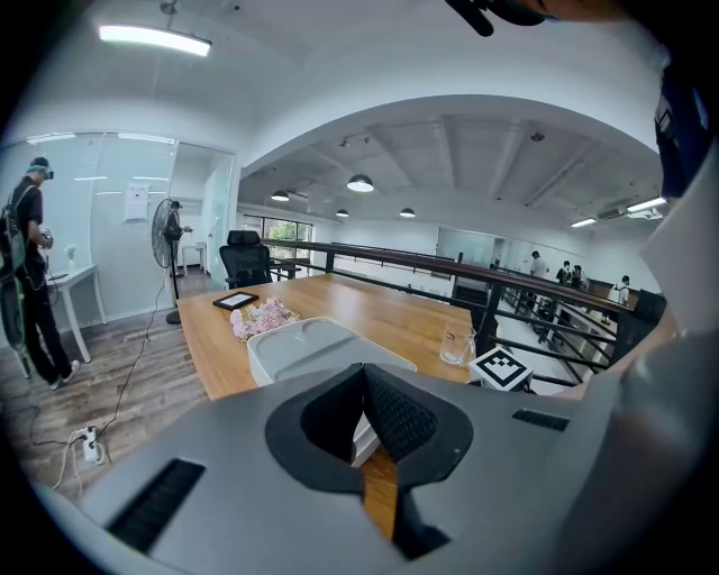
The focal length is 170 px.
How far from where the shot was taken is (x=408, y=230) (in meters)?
6.507

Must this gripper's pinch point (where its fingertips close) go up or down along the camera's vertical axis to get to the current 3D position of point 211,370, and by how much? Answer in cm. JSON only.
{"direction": "down", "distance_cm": 12.6}

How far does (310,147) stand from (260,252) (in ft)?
11.844

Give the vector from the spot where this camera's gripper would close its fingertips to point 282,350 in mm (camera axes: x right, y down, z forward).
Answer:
(-143, 60, 160)

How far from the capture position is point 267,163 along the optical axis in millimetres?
2029

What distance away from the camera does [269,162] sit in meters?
1.998

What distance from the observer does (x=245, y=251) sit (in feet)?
4.971

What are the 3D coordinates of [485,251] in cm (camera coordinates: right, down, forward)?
(508.2, -142.6, 588.4)

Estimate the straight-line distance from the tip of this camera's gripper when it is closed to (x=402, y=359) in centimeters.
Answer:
21.1

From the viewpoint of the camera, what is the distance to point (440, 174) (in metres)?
4.534

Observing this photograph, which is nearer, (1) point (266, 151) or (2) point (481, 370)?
(2) point (481, 370)

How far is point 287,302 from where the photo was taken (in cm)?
67.0

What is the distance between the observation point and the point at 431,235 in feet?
20.387

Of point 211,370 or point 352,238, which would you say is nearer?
point 211,370

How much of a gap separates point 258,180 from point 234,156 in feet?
10.907

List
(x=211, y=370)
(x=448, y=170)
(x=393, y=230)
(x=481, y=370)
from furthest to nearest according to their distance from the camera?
(x=393, y=230), (x=448, y=170), (x=211, y=370), (x=481, y=370)

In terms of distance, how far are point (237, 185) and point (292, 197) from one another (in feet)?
10.840

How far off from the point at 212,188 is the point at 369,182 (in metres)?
3.012

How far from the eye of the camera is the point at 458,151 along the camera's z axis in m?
3.196

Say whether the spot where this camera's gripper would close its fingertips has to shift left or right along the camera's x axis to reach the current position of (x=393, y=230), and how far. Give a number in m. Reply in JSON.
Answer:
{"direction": "right", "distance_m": 1.374}

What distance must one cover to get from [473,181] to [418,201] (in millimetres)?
2193

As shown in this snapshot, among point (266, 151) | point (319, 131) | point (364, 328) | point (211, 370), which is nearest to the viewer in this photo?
point (211, 370)

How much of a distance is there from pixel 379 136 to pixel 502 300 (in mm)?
5670

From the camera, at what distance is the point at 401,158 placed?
4.046 metres

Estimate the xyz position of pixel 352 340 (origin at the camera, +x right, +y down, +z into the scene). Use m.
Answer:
(-0.016, 0.111, 0.333)

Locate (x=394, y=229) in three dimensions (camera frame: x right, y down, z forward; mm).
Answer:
(1423, -2320, 6682)
